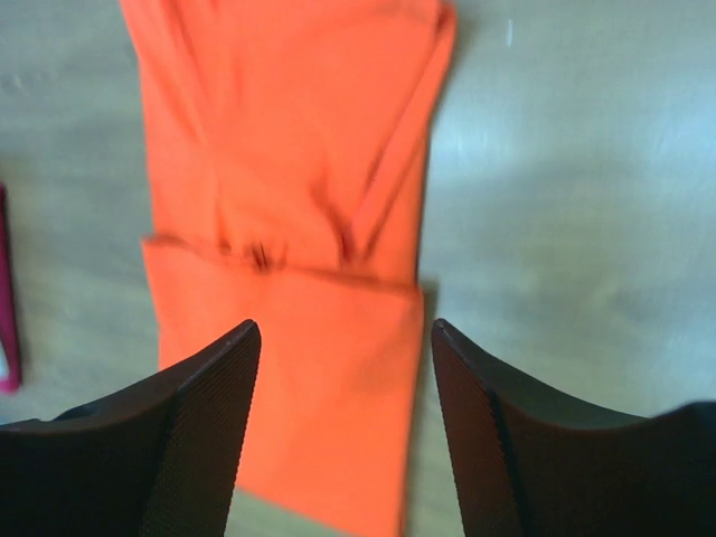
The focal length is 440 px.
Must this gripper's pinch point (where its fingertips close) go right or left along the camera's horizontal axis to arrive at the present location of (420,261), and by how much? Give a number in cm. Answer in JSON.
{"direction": "right", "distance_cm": 3.8}

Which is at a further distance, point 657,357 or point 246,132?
point 246,132

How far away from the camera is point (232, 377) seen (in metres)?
0.118

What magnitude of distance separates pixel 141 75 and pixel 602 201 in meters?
0.306

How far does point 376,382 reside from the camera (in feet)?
0.836

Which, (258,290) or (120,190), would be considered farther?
(120,190)

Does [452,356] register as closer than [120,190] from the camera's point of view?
Yes

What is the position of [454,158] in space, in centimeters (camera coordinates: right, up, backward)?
(4.7, 5.6, -21.9)

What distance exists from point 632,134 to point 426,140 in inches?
3.57

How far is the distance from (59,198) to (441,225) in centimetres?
35.6

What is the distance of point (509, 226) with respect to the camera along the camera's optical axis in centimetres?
21.2

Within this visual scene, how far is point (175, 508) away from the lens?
0.083 m

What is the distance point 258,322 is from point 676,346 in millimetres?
228

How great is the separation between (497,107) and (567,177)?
46 millimetres

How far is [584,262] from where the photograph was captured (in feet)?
0.656

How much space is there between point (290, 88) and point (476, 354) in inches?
8.05

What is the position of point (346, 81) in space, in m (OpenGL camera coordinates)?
(-0.008, 0.103, -0.237)

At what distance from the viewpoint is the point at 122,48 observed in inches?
12.39

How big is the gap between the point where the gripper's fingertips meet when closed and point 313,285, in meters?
0.118

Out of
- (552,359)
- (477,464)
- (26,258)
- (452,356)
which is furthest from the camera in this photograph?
(26,258)

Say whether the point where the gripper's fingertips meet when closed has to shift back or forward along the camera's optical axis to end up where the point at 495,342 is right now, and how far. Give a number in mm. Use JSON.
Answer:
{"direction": "forward", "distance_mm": 79}

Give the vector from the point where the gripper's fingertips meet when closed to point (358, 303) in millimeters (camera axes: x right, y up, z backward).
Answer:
(5, 1, -101)

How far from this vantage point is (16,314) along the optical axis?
18.87 inches

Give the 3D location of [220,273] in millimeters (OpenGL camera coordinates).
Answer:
(-99, -2, -311)

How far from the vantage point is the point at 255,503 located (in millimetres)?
348

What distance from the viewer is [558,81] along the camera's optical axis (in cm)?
19.0

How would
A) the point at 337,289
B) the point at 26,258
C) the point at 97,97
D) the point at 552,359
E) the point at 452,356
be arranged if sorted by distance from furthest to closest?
the point at 26,258, the point at 97,97, the point at 337,289, the point at 552,359, the point at 452,356
